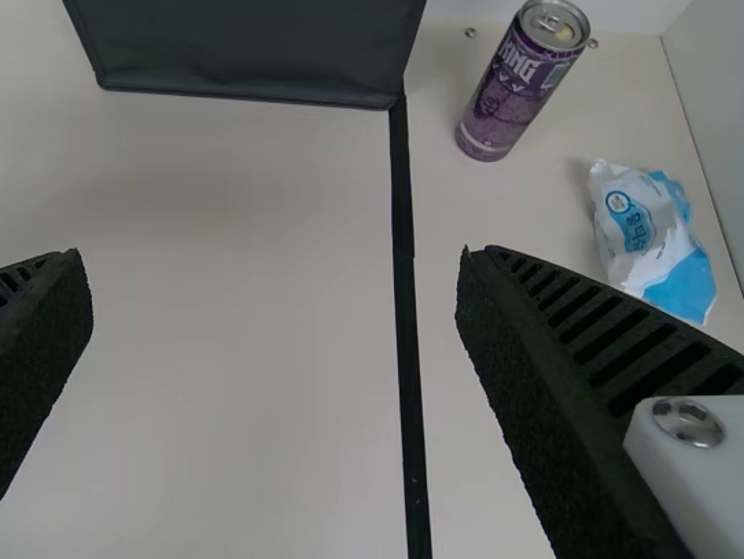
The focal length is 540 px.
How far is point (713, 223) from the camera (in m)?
0.515
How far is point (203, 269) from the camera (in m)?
0.458
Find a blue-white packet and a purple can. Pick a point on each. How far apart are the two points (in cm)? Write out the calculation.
Blue-white packet: pixel (652, 236), depth ≈ 44.1 cm
Purple can: pixel (519, 80), depth ≈ 41.9 cm
Difference in the image plane ≈ 17.1 cm
Depth difference = 44.1 − 41.9 = 2.2 cm
Distance = √(difference in the image plane² + depth difference²) = √(17.1² + 2.2²) = 17.2 cm
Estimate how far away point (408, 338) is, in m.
0.446
